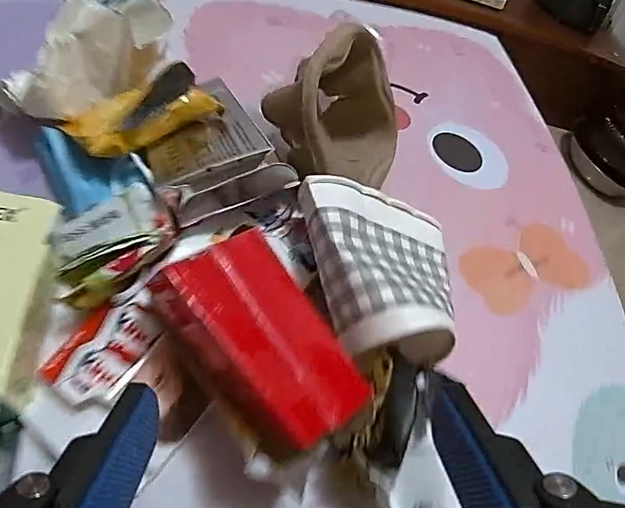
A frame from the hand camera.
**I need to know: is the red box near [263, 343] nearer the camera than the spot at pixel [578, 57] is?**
yes

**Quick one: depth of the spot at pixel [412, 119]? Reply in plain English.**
From where the picture was taken, the spot at pixel [412, 119] is about 34.2 cm away.

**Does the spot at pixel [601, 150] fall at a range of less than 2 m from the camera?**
yes

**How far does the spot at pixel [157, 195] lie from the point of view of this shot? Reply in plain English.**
The spot at pixel [157, 195] appears at a camera distance of 22.1 cm.

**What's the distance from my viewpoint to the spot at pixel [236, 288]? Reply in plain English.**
From the lens, the spot at pixel [236, 288] is about 16.0 cm away.

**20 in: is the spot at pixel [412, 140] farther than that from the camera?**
no

